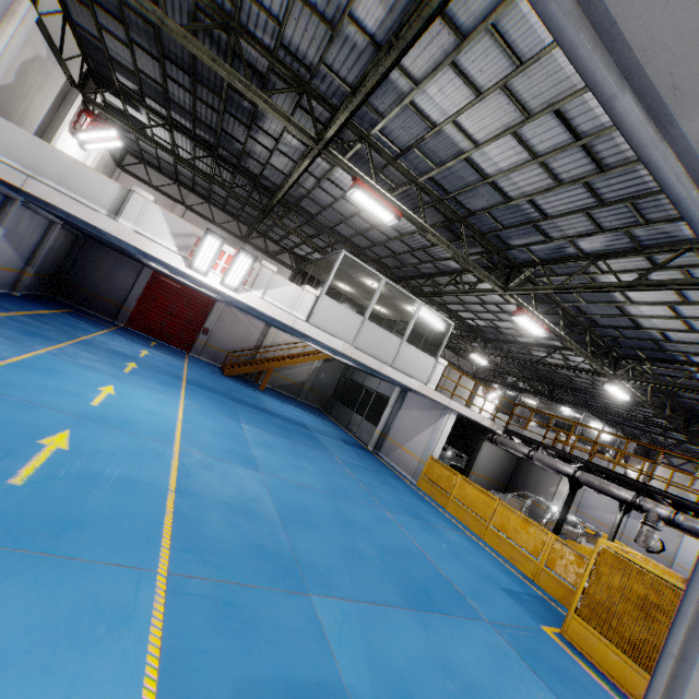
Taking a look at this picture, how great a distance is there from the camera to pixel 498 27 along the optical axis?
223 inches

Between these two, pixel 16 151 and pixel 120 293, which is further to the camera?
pixel 120 293

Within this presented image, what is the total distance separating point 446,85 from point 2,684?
32.8 feet

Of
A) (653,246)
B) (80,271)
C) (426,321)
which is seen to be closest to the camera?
(653,246)

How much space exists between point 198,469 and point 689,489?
14.6 metres

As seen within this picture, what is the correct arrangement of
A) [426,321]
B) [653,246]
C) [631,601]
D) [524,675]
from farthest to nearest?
[426,321] → [653,246] → [631,601] → [524,675]

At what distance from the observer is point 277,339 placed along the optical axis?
24.5 metres

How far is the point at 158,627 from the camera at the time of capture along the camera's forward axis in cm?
348

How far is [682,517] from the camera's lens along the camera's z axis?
10.5 meters

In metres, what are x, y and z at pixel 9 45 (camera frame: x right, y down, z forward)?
(-8.43, -7.54, 8.66)

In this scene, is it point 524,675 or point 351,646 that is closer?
point 351,646

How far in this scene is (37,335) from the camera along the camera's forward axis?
11.0 m

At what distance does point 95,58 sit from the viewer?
1208 centimetres

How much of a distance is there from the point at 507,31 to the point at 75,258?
22.4 m

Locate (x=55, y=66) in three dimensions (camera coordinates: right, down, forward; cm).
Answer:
(-920, -886, 1093)

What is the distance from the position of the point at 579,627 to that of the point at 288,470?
7.48 metres

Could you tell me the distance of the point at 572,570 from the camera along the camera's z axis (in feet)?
31.8

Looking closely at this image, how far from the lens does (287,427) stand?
1498 centimetres

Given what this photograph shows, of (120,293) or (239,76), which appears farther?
(120,293)

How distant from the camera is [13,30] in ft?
28.3

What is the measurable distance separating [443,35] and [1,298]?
56.3 feet

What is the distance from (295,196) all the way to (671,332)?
15057mm

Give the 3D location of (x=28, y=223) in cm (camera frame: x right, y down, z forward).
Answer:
(-1275, -502, 1391)
